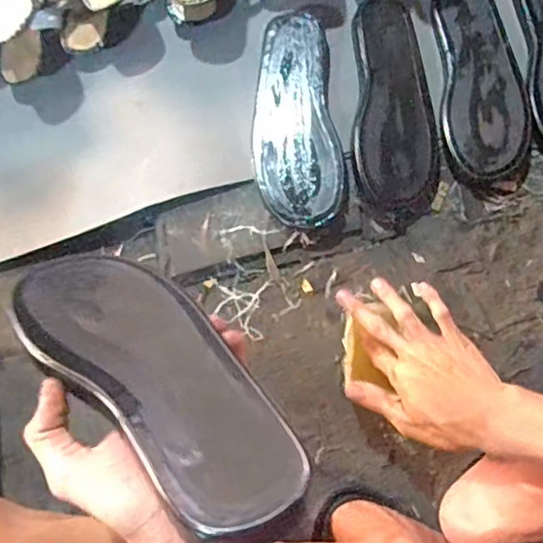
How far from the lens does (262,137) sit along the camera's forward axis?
0.643 m

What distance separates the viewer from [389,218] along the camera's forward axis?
0.652 meters

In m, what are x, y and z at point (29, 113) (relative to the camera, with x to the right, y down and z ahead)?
(-0.297, -0.195, 0.713)

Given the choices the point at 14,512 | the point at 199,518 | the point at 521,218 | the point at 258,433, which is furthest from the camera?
the point at 521,218

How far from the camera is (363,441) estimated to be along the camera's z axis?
24.81 inches

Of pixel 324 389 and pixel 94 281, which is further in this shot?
pixel 324 389

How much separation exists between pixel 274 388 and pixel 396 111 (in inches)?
13.60

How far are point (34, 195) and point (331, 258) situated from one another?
0.363 m

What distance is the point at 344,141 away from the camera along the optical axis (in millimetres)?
638

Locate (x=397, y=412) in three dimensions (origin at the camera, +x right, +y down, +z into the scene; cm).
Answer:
(11.6, 13.0, 52.3)

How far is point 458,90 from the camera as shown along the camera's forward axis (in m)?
0.663

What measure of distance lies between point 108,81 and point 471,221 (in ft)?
1.538

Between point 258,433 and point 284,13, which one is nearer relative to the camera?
point 258,433

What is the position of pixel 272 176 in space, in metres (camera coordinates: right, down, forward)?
(0.002, -0.106, 0.634)

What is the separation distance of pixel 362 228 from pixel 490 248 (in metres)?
0.149

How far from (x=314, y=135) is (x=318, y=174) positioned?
0.154ft

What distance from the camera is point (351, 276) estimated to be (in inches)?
25.31

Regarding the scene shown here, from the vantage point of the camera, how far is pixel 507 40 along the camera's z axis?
26.48 inches

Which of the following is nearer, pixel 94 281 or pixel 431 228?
pixel 94 281

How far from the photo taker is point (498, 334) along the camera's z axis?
2.078ft

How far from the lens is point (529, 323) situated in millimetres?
631

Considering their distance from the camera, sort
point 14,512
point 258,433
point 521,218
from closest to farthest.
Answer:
1. point 258,433
2. point 14,512
3. point 521,218

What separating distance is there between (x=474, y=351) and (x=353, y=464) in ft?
0.658
